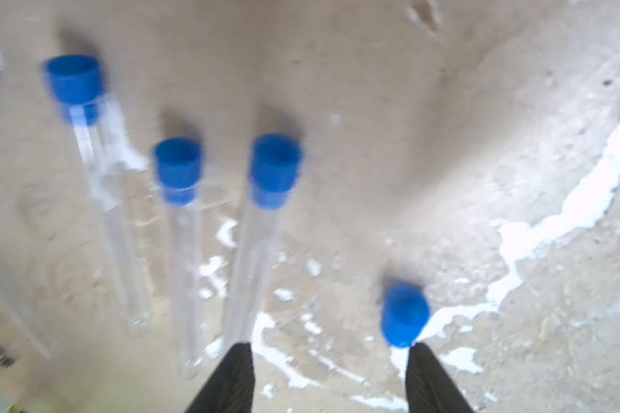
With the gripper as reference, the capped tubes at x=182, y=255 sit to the left.
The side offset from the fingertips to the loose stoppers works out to 3cm to the right.
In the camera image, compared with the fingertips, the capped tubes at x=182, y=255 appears higher.
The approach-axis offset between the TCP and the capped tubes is 7cm.
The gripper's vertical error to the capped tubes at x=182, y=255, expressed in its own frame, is 3cm down.
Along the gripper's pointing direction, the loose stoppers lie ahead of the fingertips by 3cm.
